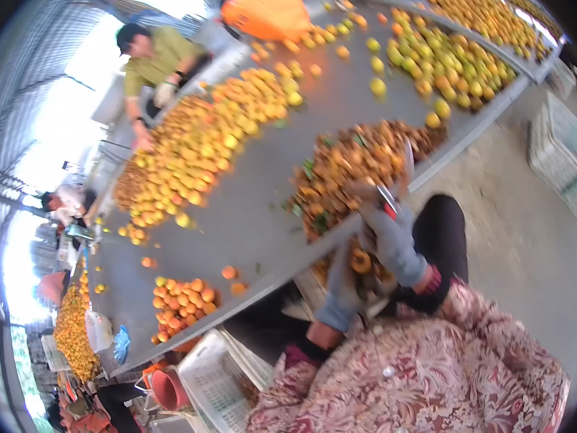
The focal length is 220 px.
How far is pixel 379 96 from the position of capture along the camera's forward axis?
503 mm

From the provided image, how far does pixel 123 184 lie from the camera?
3.065 feet

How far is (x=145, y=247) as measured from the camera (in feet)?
2.617

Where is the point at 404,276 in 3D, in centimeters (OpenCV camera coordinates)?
(15.0, 7.6, 25.3)

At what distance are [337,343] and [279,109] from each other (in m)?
0.604

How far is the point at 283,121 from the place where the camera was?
600 mm

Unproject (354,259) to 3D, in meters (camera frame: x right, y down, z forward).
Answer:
(0.103, 0.066, 0.332)

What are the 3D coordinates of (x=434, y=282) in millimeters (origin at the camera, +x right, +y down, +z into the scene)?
(193, 84, 238)

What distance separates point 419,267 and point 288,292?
51.8 cm

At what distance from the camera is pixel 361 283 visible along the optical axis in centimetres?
32.0

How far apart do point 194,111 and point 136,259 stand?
698 mm

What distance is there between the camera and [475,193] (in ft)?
2.064

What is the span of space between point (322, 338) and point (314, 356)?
0.103 ft

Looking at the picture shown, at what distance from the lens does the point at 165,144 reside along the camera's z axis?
32.84 inches

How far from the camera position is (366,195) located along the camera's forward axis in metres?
0.254

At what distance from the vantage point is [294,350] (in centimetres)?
30.2
